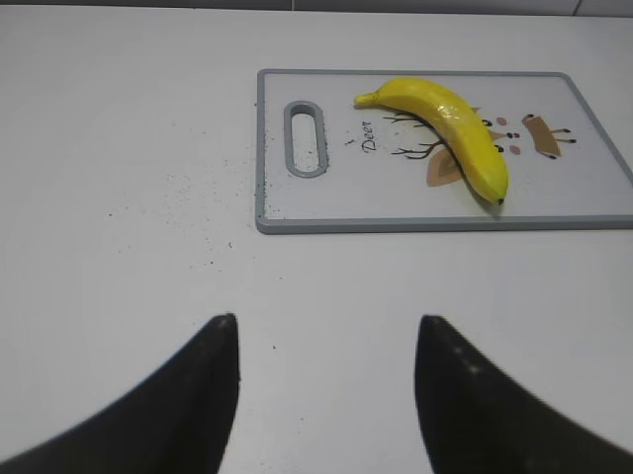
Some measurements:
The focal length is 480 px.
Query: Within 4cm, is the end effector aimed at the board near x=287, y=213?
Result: No
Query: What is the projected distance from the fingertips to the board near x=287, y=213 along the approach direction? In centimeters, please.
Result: 29.6cm
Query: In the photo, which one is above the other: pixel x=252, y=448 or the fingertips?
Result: The fingertips
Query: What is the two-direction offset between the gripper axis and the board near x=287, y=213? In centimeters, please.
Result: Left by 3.1cm and down by 6.7cm
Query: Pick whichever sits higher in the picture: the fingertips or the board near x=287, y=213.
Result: The board near x=287, y=213
